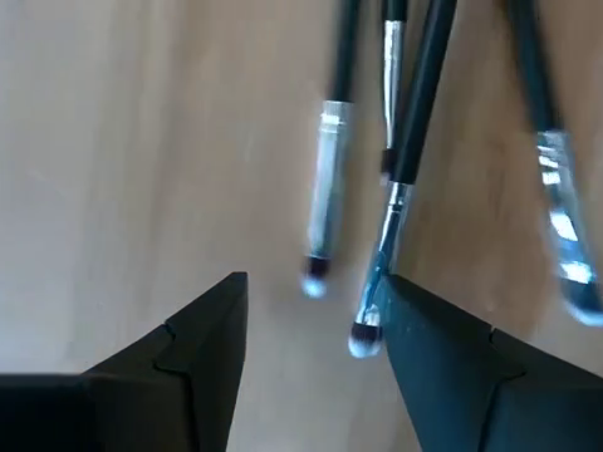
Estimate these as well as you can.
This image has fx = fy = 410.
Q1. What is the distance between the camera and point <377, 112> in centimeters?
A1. 10.5 cm.

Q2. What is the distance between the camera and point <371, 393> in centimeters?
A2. 11.8 cm.

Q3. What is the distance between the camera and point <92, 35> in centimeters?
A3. 10.1 cm.

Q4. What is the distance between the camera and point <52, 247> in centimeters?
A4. 11.0 cm.

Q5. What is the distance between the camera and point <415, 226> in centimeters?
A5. 11.0 cm.

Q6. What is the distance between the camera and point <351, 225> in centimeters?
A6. 10.9 cm.

